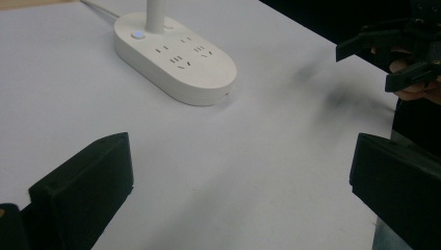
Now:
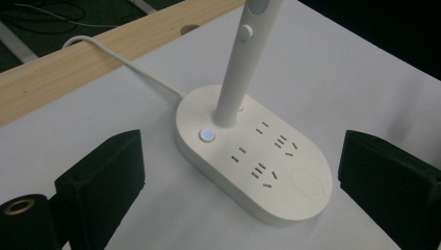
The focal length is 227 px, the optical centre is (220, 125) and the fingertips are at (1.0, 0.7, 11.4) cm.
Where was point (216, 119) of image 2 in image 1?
[147, 28]
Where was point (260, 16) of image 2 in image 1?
out of view
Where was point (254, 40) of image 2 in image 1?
out of view
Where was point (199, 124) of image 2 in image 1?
[132, 29]
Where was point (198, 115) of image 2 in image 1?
[133, 25]
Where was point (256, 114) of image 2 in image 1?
[182, 32]
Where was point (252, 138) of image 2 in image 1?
[175, 43]
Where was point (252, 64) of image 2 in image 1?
out of view
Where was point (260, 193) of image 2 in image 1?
[175, 70]
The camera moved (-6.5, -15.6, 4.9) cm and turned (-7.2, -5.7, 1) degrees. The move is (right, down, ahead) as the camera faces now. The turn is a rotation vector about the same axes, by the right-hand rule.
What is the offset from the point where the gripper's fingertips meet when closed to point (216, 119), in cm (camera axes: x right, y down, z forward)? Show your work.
Same point in image 1: (147, 28)
Lens distortion: small
With the camera's turn undone = (147, 28) rotated by (7.2, 5.7, -1) degrees = (165, -3)
Parallax in y = -3 − 119 = -122 px
Pixels from centre = -3 − 125 = -128 px
Depth = (focal length × move down − pixels from centre × move ahead) ÷ parallax = (227 × (-15.6) − (-128) × 4.9) ÷ (-122) = (-3541.2 − (-627.2)) ÷ (-122) = -2914 ÷ (-122) = 23.9 cm
Right of the camera = (x − centre x) × depth ÷ focal length = (216 − 220) × 23.9 ÷ 227 = -0.4 cm
Down from the camera = (y − centre y) × depth ÷ focal length = (119 − 125) × 23.9 ÷ 227 = -0.6 cm
Offset = (right, down, depth) − fingertips = (-0.4, -0.6, 23.9) − (1.0, 0.7, 11.4) = (-1.4, -1.3, 12.5) cm
Between the fingers? no
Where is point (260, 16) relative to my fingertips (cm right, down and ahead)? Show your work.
Same point in image 1: out of view, so can't triangulate
Depth by eye ≈ 13.6 cm
Right of the camera = (x − centre x) × depth ÷ focal length = (260 − 220) × 13.6 ÷ 227 = 2.4 cm
Down from the camera = (y − centre y) × depth ÷ focal length = (16 − 125) × 13.6 ÷ 227 = -6.5 cm
Offset = (right, down, depth) − fingertips = (2.4, -6.5, 13.6) − (1.0, 0.7, 11.4) = (1.4, -7.2, 2.2) cm
Between the fingers? no
